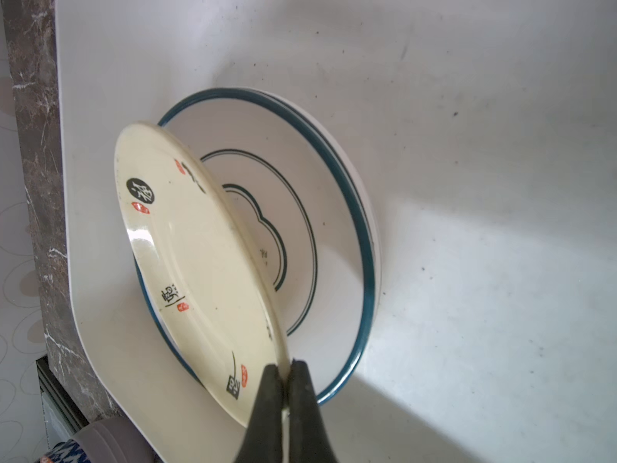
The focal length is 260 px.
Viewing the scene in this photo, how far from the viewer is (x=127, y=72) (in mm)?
154

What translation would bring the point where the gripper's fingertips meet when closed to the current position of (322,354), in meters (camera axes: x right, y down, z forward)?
(0.016, 0.009, 0.039)

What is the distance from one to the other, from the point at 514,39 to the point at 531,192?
54 millimetres

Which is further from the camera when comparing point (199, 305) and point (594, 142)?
point (199, 305)

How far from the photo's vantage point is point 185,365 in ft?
0.603

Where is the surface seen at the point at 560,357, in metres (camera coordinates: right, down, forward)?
(0.102, 0.048, 0.115)

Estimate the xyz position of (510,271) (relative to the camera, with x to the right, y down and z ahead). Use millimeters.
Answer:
(85, 16, 117)

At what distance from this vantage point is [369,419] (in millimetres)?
164

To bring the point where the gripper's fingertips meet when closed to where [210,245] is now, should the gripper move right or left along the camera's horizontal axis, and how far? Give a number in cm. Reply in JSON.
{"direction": "left", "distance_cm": 4.2}

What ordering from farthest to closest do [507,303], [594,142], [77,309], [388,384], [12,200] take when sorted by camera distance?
[12,200]
[77,309]
[388,384]
[507,303]
[594,142]

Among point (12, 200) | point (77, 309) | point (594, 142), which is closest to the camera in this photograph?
point (594, 142)

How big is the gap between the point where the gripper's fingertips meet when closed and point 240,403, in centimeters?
7.5

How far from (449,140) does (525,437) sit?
0.130 meters

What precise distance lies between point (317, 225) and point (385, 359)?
8.4 centimetres

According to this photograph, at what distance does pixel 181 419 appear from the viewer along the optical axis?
0.518 feet

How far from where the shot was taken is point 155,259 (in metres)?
0.171

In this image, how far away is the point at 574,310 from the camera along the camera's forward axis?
0.362 ft

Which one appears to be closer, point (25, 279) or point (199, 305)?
point (199, 305)

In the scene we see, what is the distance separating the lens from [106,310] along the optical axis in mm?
185

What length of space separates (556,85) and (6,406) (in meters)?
0.942

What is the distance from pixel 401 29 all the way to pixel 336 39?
0.031 meters

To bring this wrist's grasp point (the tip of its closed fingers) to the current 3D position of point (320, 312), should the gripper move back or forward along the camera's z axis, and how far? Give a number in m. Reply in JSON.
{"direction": "forward", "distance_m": 0.040}

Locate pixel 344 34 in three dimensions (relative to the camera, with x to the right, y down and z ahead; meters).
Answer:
(0.017, -0.091, 0.130)

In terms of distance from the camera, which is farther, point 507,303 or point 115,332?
point 115,332

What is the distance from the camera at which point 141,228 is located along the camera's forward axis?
164 millimetres

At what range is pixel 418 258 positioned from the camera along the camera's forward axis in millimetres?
133

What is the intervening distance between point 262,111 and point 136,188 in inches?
3.55
